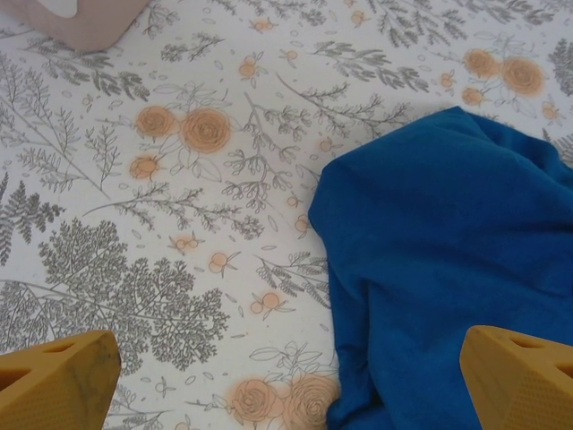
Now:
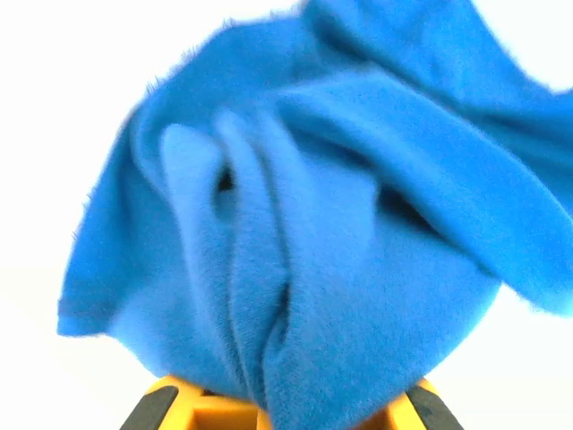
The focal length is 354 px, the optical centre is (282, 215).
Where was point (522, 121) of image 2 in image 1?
out of view
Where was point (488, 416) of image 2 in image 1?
out of view
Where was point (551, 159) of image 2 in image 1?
out of view
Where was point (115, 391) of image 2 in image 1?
out of view
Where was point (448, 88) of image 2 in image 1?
out of view
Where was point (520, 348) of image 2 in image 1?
out of view
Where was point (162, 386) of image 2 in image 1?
on the gripper
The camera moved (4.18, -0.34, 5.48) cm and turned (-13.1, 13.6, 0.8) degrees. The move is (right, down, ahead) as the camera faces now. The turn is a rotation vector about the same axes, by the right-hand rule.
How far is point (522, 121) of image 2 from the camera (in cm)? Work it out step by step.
In image 1: out of view, so can't triangulate
Depth by eye ≈ 21.4 cm
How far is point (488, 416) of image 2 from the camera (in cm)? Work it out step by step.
In image 1: out of view, so can't triangulate
Depth by eye ≈ 29.0 cm
